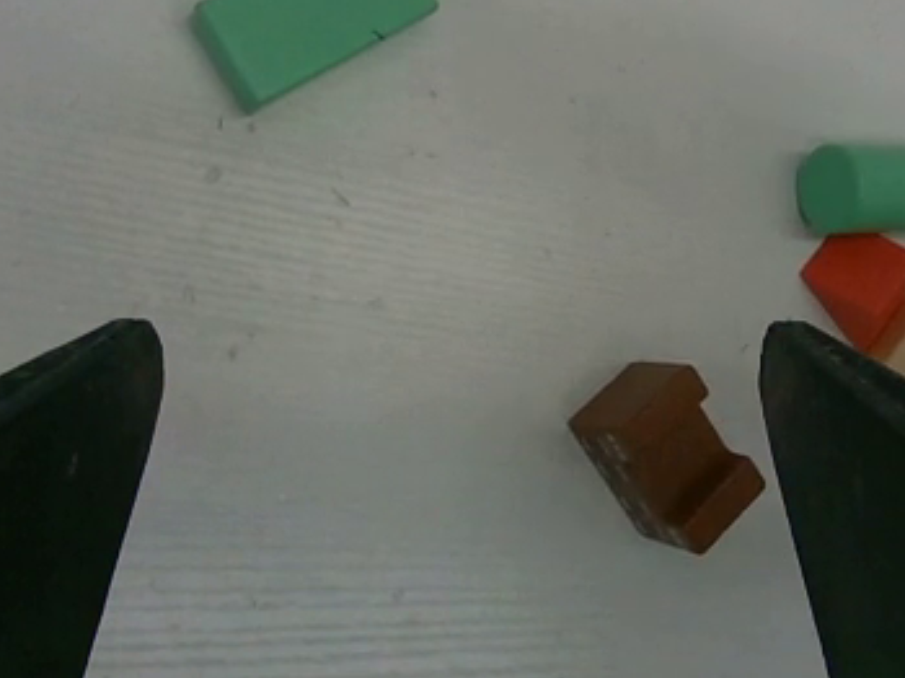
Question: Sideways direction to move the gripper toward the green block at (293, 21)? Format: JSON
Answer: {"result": "left"}

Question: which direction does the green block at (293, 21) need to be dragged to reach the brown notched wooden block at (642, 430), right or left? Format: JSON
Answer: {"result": "right"}

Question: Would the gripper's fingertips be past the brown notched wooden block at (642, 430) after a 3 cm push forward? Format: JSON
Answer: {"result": false}

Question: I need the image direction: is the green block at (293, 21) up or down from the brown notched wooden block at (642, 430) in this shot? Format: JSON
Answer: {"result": "up"}

